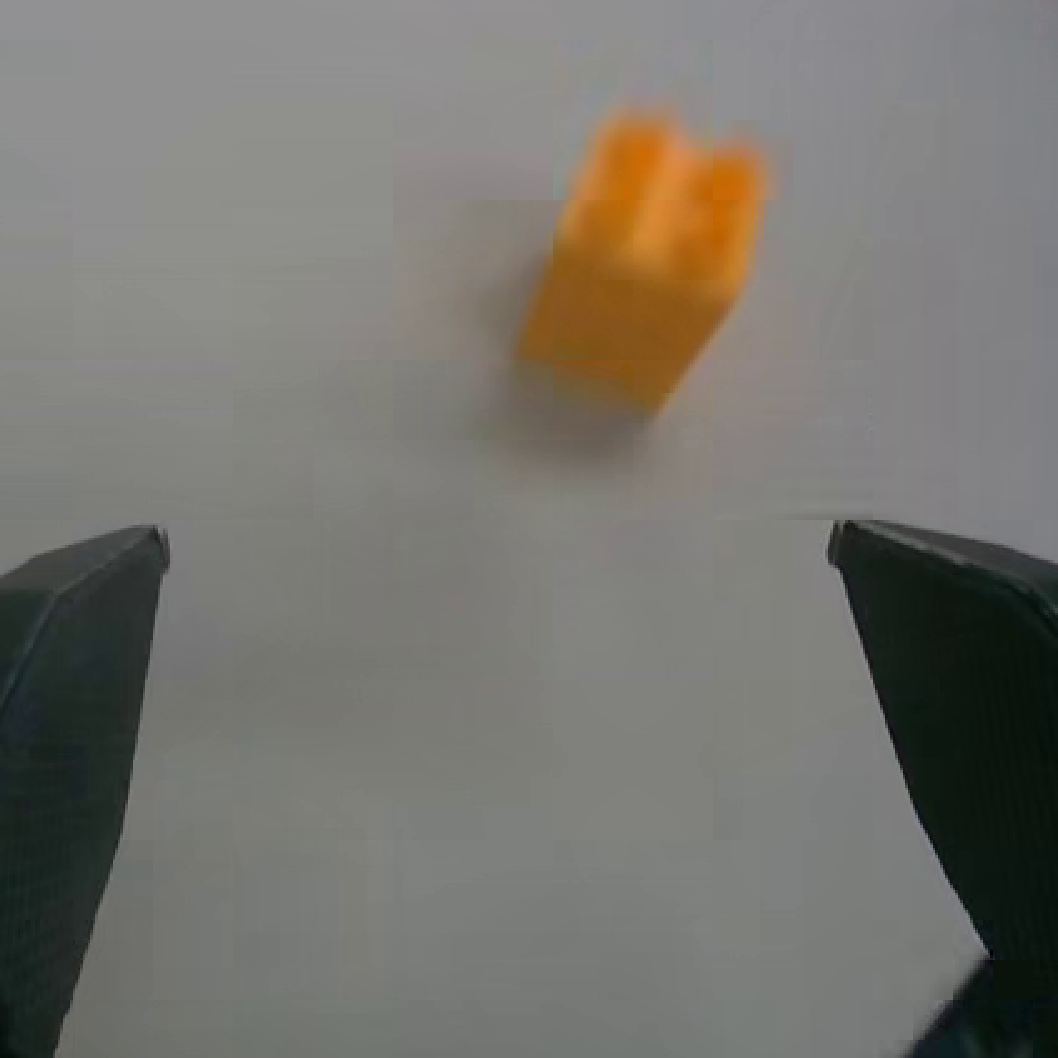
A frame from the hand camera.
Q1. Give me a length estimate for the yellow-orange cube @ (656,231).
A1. roughly 0.044 meters

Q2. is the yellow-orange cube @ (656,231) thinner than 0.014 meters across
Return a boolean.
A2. false

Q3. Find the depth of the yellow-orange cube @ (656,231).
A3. roughly 0.156 meters

